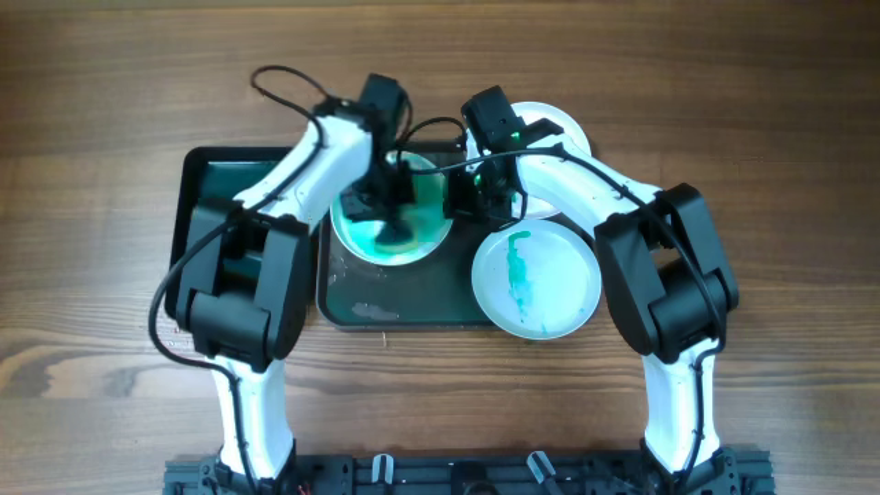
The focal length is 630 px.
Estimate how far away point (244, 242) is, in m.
0.538
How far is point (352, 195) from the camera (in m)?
0.842
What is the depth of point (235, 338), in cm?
51.7
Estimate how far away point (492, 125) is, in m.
0.758
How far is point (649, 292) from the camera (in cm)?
51.8
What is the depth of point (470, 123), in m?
0.792
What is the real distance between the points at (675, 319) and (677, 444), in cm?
18.8
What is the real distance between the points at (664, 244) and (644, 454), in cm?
29.1
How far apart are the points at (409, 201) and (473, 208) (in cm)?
8.9
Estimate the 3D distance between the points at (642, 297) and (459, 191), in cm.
37.8
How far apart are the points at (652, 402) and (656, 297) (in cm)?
17.4
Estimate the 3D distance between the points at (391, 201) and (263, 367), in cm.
35.2
